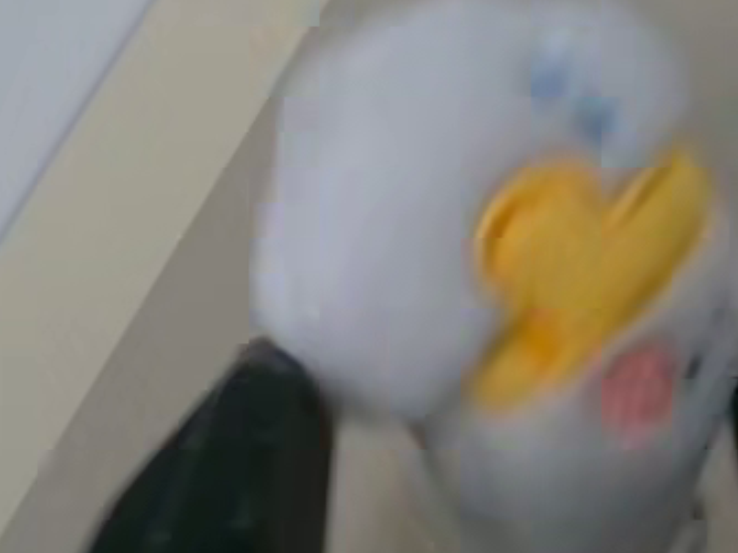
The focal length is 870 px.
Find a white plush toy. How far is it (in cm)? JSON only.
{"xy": [496, 261], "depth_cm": 8.3}
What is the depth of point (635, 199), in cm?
8.5
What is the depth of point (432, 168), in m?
0.08
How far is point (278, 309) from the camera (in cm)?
8.8
